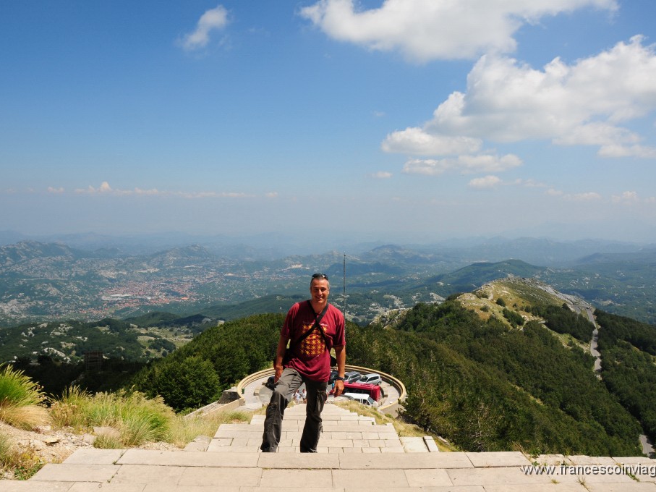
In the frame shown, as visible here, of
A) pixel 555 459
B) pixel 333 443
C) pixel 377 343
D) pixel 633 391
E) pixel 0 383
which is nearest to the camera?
pixel 555 459

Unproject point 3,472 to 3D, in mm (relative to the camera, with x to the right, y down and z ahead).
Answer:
(-3648, 2560, 4446)

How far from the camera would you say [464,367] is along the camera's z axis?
173 ft

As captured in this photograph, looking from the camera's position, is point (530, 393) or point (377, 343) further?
point (530, 393)

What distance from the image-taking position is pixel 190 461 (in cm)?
475

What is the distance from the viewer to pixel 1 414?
6.07m

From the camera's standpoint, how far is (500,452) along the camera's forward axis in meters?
5.41

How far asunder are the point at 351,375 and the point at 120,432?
743 inches

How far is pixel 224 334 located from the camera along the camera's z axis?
3695 cm

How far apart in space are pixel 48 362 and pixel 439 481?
61.3m

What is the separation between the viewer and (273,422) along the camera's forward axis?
5.50 m

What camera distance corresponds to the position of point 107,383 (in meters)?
32.8

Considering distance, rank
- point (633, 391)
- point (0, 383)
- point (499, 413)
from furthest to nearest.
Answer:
point (633, 391) > point (499, 413) > point (0, 383)

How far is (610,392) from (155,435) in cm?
9198

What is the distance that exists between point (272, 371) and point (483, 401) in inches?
745

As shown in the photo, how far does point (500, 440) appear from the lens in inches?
900

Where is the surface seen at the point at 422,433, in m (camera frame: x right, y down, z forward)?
(3.01, 6.01, 12.43)

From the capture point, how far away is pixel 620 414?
216ft

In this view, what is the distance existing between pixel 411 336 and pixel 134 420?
186 feet

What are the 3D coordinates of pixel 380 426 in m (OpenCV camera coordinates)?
(1.22, 4.20, 9.06)

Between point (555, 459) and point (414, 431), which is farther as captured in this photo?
point (414, 431)

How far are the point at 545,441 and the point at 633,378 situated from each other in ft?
184

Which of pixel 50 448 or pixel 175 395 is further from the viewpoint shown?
pixel 175 395
